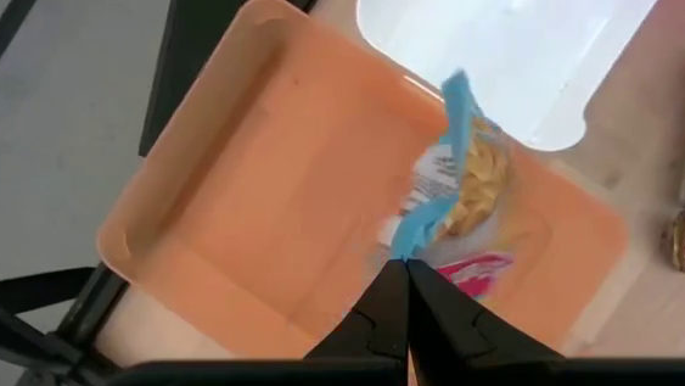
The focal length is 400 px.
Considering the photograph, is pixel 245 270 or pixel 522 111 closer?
pixel 522 111

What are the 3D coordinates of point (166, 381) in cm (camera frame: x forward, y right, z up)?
(3.6, -1.6, -1.7)

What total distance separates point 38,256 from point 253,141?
51.45 inches

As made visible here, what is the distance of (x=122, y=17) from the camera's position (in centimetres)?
123.5

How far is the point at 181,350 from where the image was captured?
29.9 centimetres

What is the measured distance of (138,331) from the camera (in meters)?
0.304

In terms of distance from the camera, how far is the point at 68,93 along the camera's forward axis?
4.109 feet

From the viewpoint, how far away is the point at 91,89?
48.88 inches

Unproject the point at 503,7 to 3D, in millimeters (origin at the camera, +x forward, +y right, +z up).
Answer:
(273, 113, 130)

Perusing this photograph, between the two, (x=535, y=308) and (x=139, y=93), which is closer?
(x=535, y=308)

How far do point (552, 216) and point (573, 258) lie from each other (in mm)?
33

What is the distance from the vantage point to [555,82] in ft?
0.878

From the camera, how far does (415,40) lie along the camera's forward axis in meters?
0.280

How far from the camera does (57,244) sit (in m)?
1.239

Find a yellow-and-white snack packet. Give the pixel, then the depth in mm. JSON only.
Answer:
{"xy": [469, 183], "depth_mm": 111}

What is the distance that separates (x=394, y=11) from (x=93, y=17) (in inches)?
52.17

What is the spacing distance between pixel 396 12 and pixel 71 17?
137.7 centimetres

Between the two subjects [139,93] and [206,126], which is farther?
[139,93]
